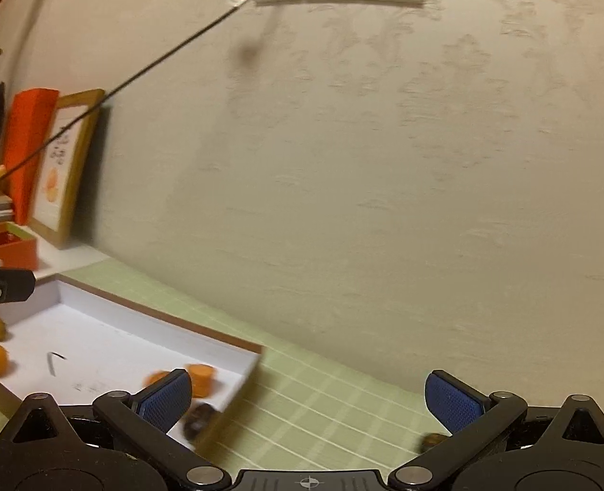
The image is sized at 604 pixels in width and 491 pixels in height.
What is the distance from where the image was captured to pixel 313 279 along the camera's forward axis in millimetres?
482

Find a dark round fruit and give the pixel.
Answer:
[198,425]

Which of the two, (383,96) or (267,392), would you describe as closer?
(267,392)

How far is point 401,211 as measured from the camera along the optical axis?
0.420 meters

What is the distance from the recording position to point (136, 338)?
0.400 meters

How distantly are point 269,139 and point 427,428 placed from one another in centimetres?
42.4

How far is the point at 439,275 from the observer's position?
40.6 centimetres

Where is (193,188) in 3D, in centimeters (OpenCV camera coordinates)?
(-17.6, -9.5, 56.2)

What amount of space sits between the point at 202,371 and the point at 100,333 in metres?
0.169

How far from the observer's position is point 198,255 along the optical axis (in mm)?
571

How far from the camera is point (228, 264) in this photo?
0.544m

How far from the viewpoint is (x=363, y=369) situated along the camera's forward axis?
0.459 meters

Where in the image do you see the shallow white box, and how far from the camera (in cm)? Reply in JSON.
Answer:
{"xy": [119, 334], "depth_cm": 39.8}

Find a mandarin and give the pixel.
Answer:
(157, 377)

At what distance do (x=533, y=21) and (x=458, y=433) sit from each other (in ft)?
1.575

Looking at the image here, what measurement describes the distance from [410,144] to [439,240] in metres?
0.121

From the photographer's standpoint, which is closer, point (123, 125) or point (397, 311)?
point (397, 311)

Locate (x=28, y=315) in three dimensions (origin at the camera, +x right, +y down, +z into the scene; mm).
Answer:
(-372, 82, 371)

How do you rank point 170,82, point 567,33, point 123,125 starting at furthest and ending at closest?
point 123,125
point 170,82
point 567,33

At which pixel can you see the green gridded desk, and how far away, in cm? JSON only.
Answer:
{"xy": [334, 415], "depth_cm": 34.1}

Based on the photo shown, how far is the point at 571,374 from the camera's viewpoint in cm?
33.0
